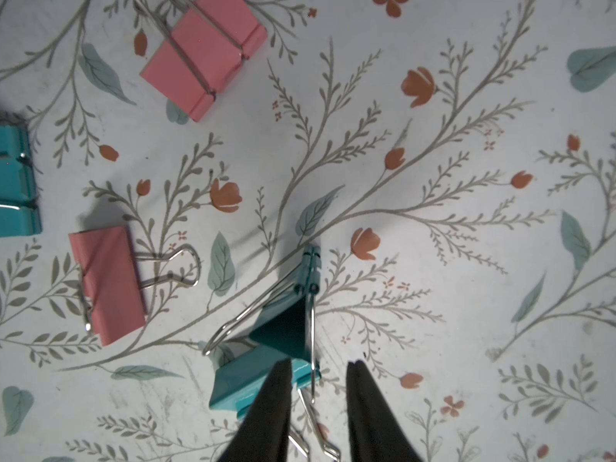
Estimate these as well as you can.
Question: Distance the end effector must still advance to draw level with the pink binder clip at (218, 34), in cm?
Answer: The axial distance from the jaws to the pink binder clip at (218, 34) is 6.9 cm.

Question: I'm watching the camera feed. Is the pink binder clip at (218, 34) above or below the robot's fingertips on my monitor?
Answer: The pink binder clip at (218, 34) appears above the robot's fingertips in the image.

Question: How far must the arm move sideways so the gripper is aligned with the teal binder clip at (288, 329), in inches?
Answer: Relative to the jaws, the side-to-side position of the teal binder clip at (288, 329) is 0.5 in left.

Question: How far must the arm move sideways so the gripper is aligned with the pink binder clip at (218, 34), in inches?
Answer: Relative to the jaws, the side-to-side position of the pink binder clip at (218, 34) is 1.8 in left.

